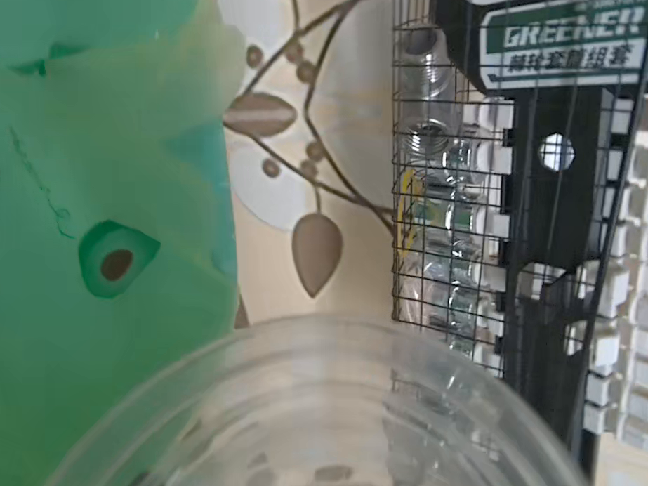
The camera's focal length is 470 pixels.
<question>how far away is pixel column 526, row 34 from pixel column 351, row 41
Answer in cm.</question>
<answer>18.5 cm</answer>
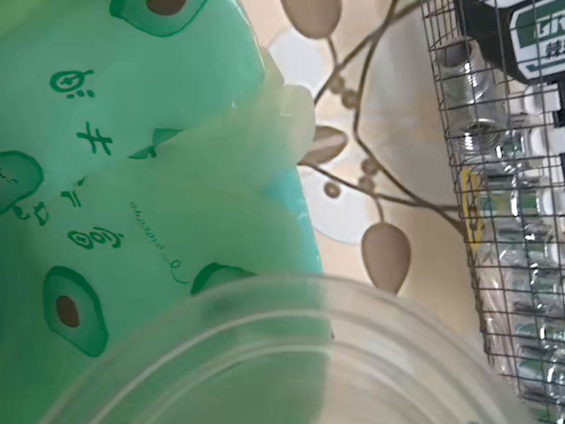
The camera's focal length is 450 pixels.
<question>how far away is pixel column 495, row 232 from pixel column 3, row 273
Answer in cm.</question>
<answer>30.2 cm</answer>
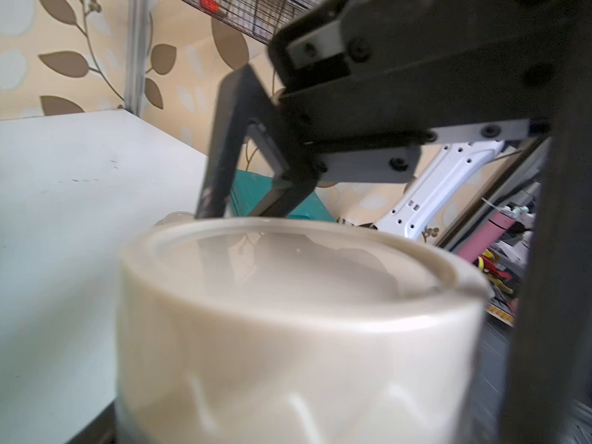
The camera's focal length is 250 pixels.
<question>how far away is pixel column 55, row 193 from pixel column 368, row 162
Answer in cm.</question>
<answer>50.2 cm</answer>
